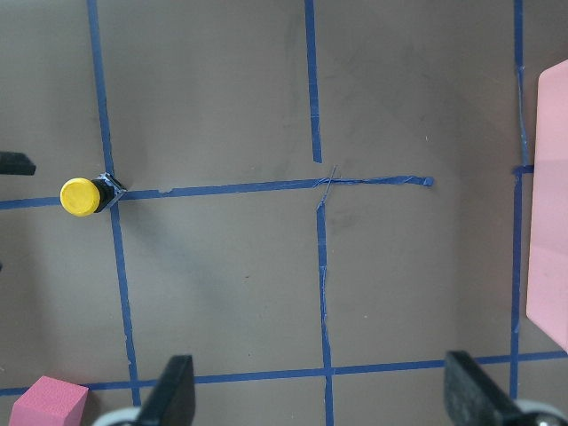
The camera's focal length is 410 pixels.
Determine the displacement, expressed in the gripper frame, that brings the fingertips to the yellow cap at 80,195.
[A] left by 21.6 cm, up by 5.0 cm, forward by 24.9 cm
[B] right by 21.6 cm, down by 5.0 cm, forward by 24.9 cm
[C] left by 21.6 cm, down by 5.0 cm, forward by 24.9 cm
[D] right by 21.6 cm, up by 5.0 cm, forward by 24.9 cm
A
